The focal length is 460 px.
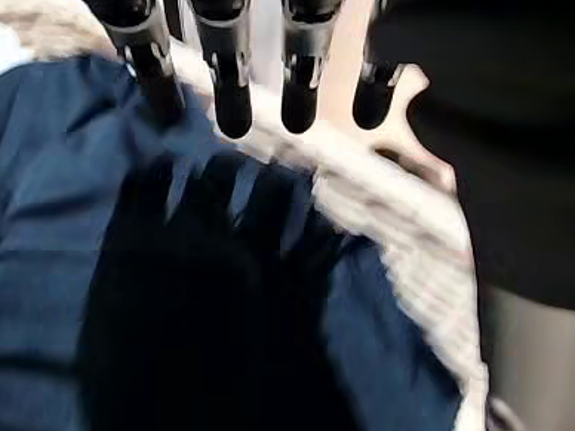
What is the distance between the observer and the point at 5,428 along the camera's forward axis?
0.161 metres

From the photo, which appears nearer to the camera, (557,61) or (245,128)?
(557,61)

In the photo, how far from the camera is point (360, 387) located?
199mm

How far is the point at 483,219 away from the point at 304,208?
18.0cm

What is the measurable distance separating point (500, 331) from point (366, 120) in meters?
0.106

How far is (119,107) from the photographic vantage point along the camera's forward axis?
0.240 meters

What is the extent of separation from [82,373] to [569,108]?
185 mm

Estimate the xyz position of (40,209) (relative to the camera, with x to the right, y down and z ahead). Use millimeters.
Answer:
(-112, -3, 202)

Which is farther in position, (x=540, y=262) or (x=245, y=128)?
(x=245, y=128)

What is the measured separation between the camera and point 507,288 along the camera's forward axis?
2.61 inches

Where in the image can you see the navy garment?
[129,316]

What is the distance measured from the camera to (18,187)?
0.669 feet

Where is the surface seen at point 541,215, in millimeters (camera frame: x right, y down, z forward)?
(29, 0, 57)

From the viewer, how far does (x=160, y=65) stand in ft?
0.471

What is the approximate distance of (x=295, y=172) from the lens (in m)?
0.250

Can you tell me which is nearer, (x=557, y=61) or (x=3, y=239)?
(x=557, y=61)

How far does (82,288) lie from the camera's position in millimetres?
196

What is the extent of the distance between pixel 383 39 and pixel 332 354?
0.166m
